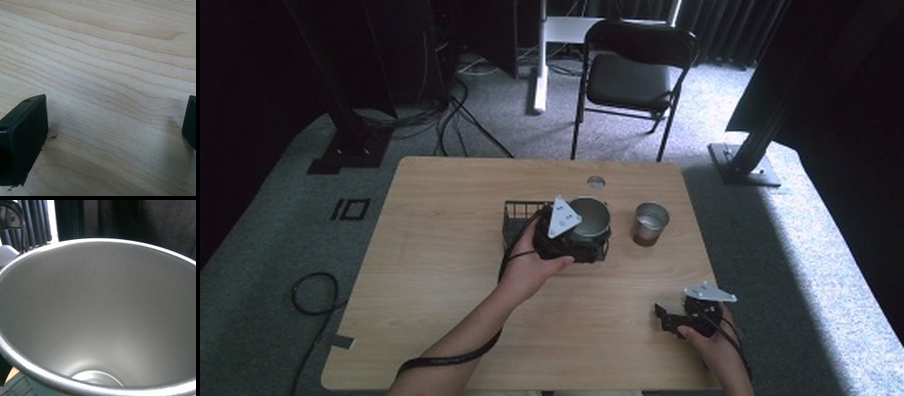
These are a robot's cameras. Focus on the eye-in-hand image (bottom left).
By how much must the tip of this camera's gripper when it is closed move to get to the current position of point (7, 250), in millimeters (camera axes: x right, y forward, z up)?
(-594, 1004, 323)

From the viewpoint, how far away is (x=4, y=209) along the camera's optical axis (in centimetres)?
82.7

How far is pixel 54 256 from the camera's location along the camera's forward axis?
0.325 feet

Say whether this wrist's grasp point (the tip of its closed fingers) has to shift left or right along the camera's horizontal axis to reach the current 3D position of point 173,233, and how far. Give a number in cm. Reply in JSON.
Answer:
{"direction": "right", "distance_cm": 45.4}

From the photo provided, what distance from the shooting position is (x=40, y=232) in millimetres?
2196

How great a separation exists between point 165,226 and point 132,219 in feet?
0.782

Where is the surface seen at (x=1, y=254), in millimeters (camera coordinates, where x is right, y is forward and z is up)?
(-611, 1067, 276)

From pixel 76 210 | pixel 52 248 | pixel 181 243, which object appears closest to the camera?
pixel 52 248

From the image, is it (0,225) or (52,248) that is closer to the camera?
(52,248)

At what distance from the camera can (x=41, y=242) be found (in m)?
2.269

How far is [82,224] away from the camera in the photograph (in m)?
1.374

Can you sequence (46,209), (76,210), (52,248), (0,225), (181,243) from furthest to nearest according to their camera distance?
1. (46,209)
2. (76,210)
3. (181,243)
4. (0,225)
5. (52,248)

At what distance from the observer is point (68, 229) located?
1.341 m

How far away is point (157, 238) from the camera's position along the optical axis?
1.189 m

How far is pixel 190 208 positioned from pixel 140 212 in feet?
0.983

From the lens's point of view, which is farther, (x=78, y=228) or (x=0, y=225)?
(x=78, y=228)

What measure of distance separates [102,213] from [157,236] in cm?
48.2

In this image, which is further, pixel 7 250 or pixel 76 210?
pixel 76 210

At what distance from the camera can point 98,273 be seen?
113 mm

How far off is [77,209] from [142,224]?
1.568ft

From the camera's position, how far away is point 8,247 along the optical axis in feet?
3.782

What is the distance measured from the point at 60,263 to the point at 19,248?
225.0 centimetres

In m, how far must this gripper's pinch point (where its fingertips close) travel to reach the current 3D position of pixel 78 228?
1.377

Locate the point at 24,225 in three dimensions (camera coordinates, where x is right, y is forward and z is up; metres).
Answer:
(-0.395, 0.912, 0.386)

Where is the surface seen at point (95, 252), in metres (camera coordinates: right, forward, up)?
(-0.001, 0.110, 0.028)

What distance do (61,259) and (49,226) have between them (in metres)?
2.423
